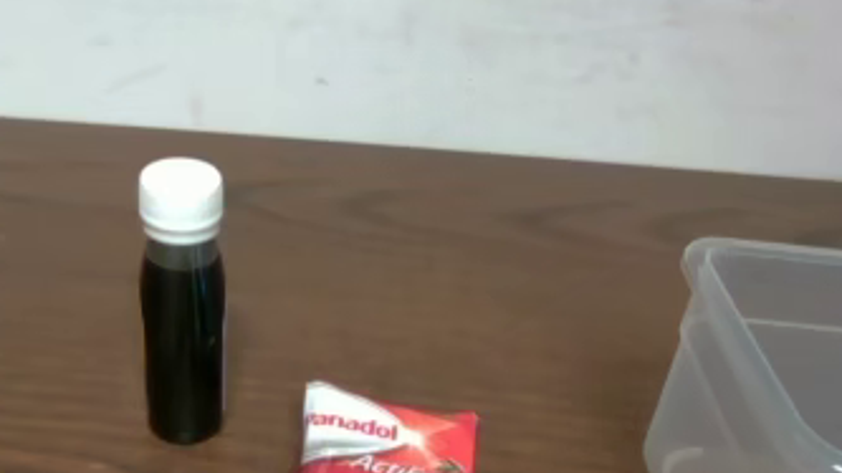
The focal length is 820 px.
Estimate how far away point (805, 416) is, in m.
0.363
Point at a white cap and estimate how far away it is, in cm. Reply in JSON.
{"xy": [180, 183], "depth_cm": 29.0}
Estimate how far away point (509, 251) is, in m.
0.492
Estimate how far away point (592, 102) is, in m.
0.569
